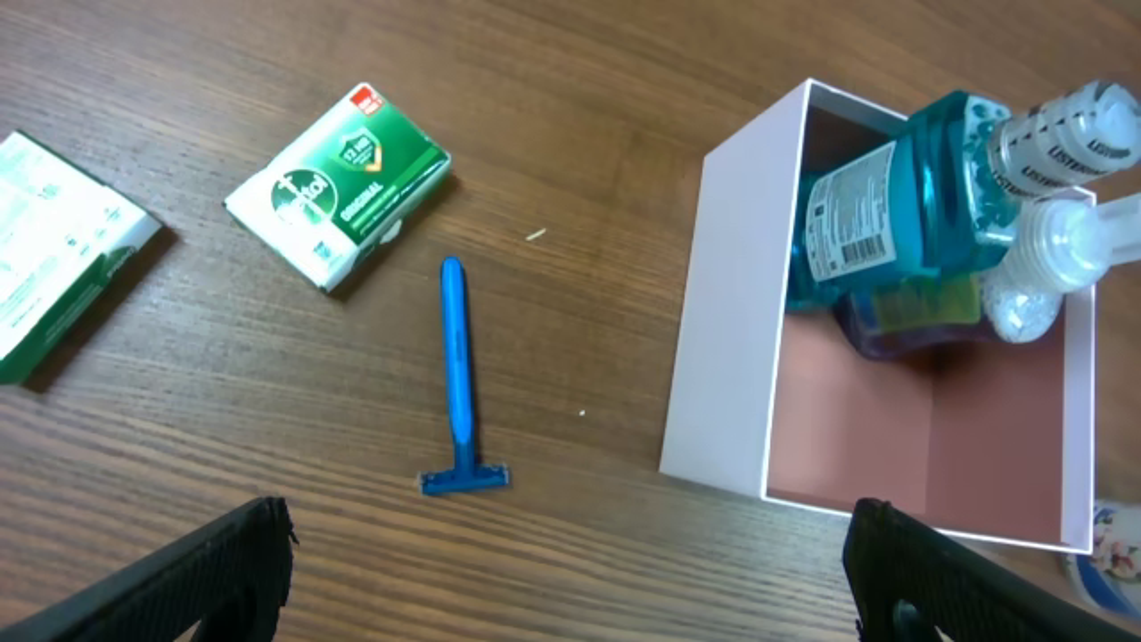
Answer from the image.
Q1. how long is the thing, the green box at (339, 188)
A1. Around 8.6 cm.

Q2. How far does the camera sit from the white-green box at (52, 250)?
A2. Around 22.5 cm.

